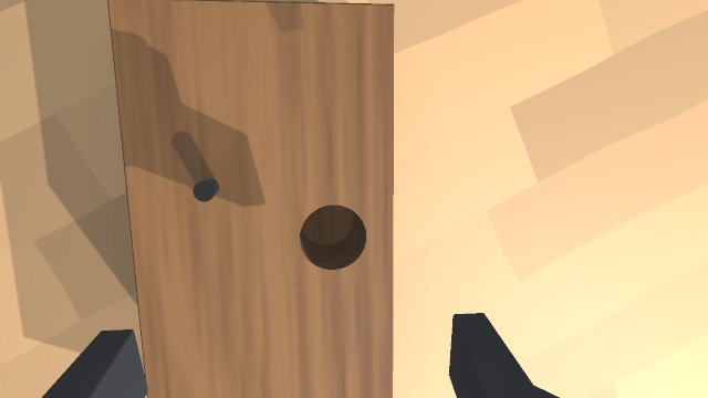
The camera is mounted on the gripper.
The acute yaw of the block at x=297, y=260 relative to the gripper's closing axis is 89°.
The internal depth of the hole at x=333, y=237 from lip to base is 1 in.
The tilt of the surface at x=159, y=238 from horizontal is 0°.
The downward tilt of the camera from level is 78°.
